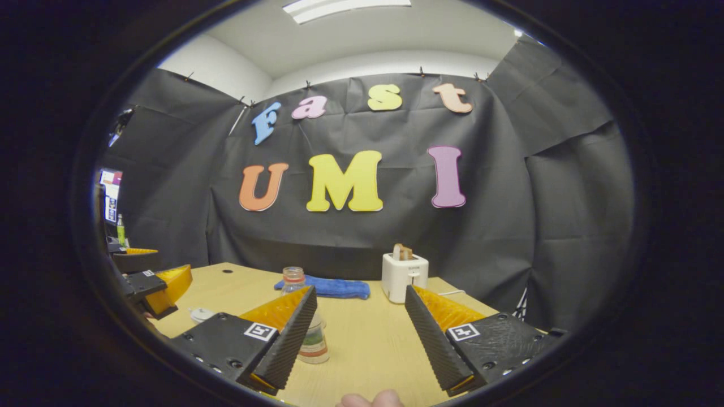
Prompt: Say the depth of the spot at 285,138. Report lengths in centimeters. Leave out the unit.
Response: 91.8

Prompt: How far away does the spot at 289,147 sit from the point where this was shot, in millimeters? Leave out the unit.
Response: 891

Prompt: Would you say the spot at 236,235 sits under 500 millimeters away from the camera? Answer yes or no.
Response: no

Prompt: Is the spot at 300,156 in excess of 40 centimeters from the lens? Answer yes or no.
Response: yes

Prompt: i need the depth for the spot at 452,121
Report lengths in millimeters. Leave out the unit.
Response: 734

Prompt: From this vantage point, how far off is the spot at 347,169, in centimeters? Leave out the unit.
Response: 78.8

